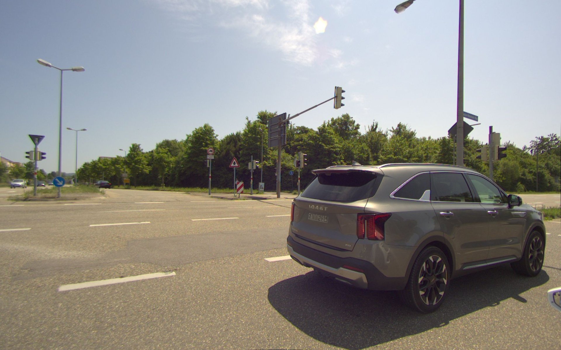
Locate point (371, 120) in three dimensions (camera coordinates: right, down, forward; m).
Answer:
(15.56, -9.53, 50.39)

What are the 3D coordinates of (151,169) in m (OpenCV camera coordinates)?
(-28.61, -1.55, 62.82)

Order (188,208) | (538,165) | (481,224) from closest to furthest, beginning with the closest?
1. (481,224)
2. (188,208)
3. (538,165)

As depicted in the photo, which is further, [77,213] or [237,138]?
[237,138]

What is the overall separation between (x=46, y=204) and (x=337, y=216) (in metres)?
15.2

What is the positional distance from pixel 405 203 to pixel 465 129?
9371 millimetres

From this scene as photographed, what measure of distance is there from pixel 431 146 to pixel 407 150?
8666 mm

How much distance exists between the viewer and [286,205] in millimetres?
2882

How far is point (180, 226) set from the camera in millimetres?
8254

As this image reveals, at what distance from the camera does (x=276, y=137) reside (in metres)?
22.3

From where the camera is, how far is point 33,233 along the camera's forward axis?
22.6 feet

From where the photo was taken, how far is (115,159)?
59.5 meters

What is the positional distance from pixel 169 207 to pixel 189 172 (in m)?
37.9

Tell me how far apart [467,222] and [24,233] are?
9.23 metres

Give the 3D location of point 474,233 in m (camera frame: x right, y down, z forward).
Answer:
(2.57, 0.73, 3.84)

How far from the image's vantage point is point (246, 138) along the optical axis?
40853mm

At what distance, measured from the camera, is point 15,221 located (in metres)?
8.58

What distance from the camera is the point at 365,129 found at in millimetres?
46783

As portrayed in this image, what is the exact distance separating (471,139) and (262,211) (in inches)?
2571

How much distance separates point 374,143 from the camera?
4296 cm

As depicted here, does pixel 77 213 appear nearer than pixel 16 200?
Yes

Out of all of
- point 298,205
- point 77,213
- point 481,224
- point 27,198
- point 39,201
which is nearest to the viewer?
point 298,205
